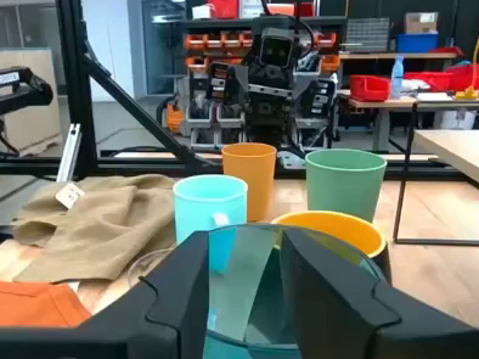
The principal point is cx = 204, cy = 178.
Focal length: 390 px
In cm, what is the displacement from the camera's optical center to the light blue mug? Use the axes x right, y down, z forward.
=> [0.3, 3.0, 41.5]
